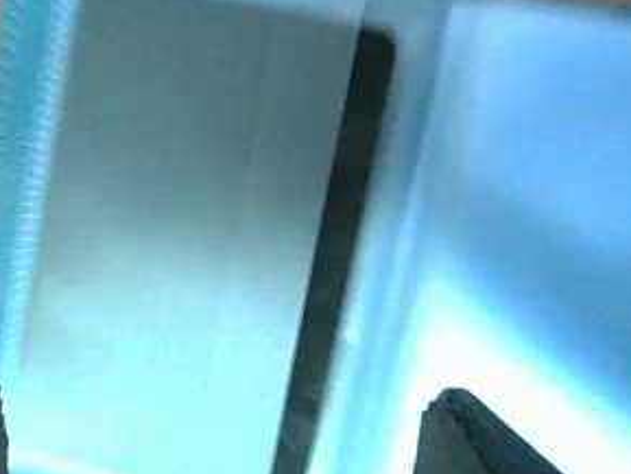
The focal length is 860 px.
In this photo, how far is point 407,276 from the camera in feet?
0.421

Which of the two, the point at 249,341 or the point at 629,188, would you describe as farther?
the point at 249,341

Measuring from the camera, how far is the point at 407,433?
0.428 feet

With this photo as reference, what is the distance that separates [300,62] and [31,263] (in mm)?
56

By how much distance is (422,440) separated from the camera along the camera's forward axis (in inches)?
3.96

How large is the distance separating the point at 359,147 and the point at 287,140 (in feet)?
0.036

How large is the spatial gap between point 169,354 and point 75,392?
18 mm

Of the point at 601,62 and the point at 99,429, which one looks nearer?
the point at 601,62

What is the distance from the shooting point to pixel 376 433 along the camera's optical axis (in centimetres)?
13.4

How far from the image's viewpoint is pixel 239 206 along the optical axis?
0.134m

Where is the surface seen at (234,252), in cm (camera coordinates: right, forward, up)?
(-1.3, 13.5, -0.2)

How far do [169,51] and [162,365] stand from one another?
0.051 metres

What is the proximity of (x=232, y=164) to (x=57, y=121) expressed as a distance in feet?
0.098

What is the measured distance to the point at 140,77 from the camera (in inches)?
5.19

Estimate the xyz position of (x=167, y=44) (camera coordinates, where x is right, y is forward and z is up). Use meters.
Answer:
(-0.023, 0.130, 0.030)

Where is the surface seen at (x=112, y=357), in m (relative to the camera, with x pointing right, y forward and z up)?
(-0.033, 0.141, -0.020)

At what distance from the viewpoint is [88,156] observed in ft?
0.443

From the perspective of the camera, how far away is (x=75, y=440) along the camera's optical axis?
145 millimetres

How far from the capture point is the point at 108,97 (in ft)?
0.435
